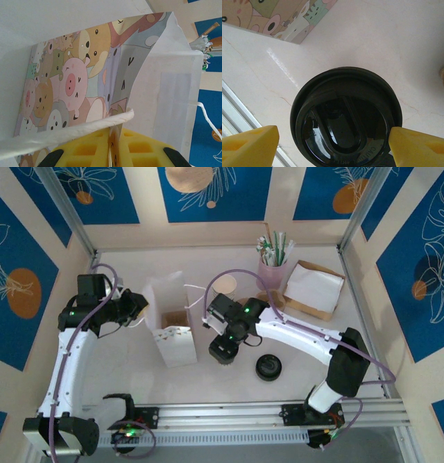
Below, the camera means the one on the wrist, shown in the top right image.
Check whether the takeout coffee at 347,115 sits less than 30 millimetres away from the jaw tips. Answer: Yes
